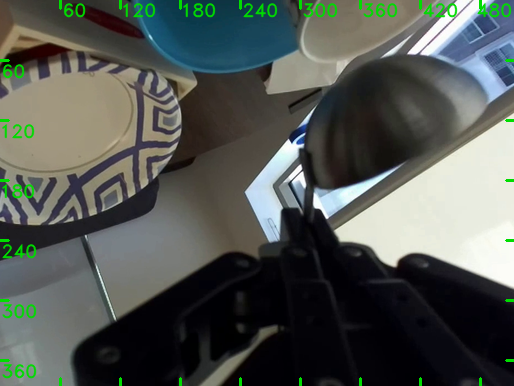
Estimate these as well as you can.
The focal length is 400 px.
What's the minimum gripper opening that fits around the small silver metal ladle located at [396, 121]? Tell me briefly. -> 0.035 meters or so.
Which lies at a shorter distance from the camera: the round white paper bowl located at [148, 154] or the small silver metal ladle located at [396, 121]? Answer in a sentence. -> It's the small silver metal ladle.
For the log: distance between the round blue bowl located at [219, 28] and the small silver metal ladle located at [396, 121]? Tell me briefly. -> Around 0.185 meters, point to point.
